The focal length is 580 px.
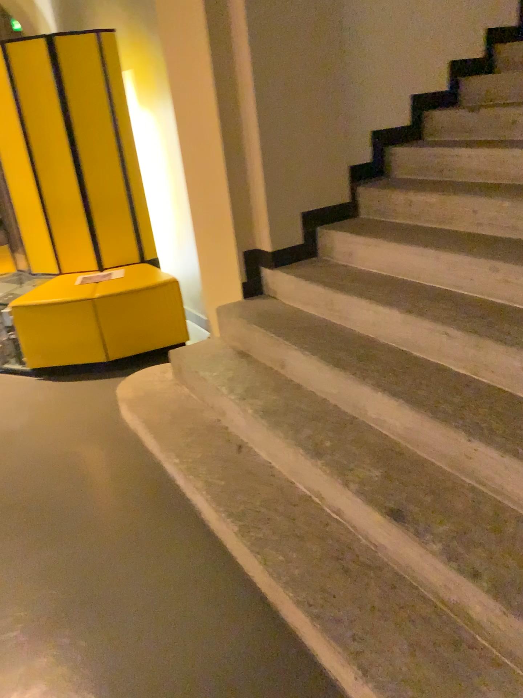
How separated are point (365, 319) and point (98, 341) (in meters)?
1.80

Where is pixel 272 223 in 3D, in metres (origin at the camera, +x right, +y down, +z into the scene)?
(0.06, -0.60, 2.97)

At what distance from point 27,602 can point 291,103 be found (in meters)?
2.42

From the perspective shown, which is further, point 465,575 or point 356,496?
point 356,496

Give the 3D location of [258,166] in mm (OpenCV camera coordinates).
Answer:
(-7, -863, 2859)

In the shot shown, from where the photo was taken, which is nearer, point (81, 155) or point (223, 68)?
point (223, 68)

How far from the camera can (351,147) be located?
3.22m

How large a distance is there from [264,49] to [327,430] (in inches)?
71.8

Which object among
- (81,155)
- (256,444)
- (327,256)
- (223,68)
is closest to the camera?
(256,444)

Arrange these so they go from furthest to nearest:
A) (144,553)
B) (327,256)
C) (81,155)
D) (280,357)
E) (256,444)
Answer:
(81,155) > (327,256) > (280,357) > (256,444) > (144,553)

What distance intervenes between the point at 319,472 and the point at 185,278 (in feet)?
7.51

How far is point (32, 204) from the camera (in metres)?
3.87

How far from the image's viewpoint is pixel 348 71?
3117mm

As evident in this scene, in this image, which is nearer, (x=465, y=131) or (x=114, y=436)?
(x=114, y=436)

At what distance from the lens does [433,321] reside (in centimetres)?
212

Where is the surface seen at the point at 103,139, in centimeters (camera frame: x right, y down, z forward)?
(-100, -129, 371)

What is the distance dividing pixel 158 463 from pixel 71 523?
439 mm

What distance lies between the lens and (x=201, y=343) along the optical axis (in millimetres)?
3002

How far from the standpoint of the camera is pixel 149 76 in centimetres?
373

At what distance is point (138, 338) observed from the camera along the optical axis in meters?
3.57

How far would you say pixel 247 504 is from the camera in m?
2.00

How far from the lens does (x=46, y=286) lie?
3738mm

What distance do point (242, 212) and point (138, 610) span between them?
1.94 meters
